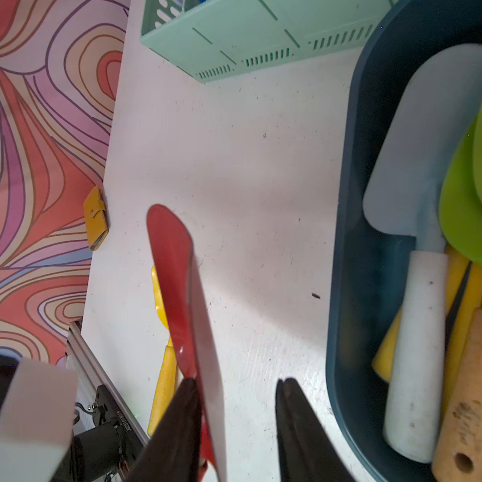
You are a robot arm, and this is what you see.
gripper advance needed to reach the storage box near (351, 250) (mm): 80
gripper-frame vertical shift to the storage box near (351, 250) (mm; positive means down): -11
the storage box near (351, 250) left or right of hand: right
